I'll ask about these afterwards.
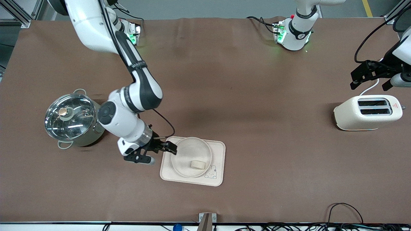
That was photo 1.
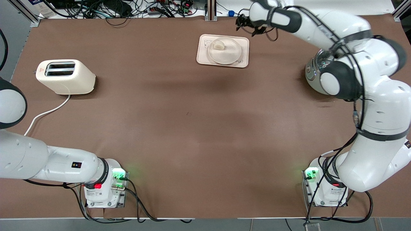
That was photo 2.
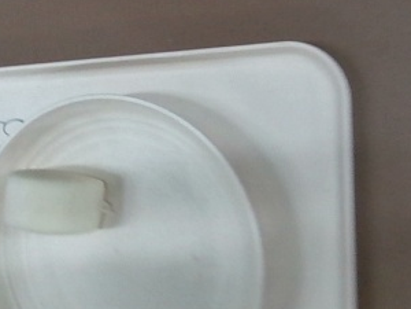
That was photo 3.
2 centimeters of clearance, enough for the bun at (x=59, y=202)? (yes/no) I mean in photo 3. no
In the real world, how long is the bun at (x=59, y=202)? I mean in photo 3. about 6.3 centimeters
